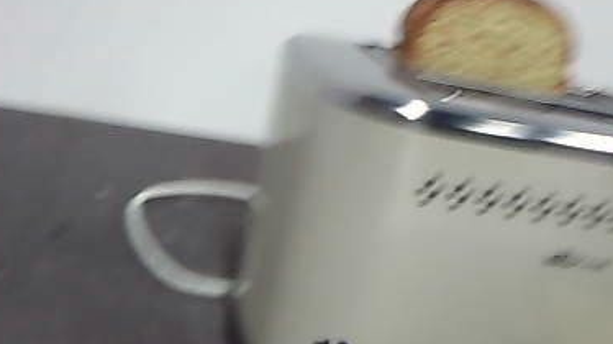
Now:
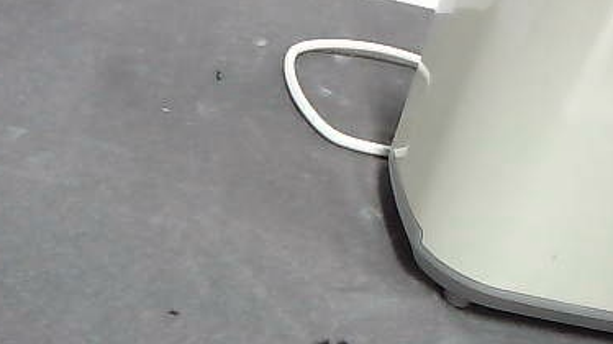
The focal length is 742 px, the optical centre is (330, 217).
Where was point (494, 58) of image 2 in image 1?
[306, 215]
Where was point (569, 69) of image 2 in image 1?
[369, 223]
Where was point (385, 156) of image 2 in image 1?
[229, 299]
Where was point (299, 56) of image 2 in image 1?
[141, 205]
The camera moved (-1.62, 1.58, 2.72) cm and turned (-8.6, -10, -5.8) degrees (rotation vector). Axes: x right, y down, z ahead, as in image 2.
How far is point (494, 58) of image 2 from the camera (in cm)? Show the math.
Same point in image 1: (306, 215)
Lens distortion: small
Without the rotation = (306, 215) rotated by (8.6, 10, 5.8) degrees = (443, 106)
Disparity in x = 443 − 494 = -51 px
Pixels from centre = 443 − 330 = 113 px
Depth = (focal length × move right − pixels from centre × move ahead) ÷ disparity = (742 × (-1.62) − 113 × 2.72) ÷ (-51) = (-1202.04 − 307.36) ÷ (-51) = -1509.4 ÷ (-51) = 29.6 cm
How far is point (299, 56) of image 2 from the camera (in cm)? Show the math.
Same point in image 1: (141, 205)
Lens distortion: small
Without the rotation = (141, 205) rotated by (8.6, 10, 5.8) degrees = (280, 82)
Disparity in y = 82 − 56 = 26 px
Pixels from centre = 82 − 217 = -135 px
Depth = (focal length × move down − pixels from centre × move ahead) ÷ disparity = (742 × 1.58 − (-135) × 2.72) ÷ 26 = (1172.36 − (-367.2)) ÷ 26 = 1539.56 ÷ 26 = 59.2 cm
